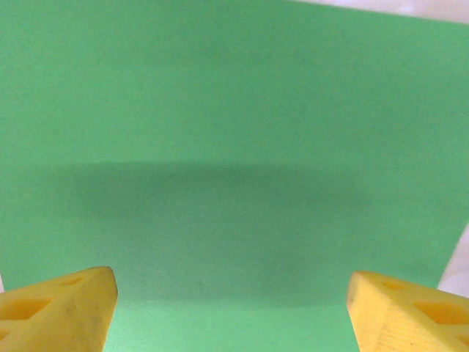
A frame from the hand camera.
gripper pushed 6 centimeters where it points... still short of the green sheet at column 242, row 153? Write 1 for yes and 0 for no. 0
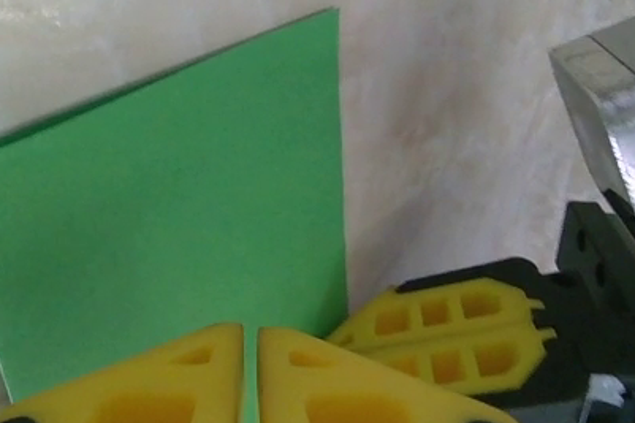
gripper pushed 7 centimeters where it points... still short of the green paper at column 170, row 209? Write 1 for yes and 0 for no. 0
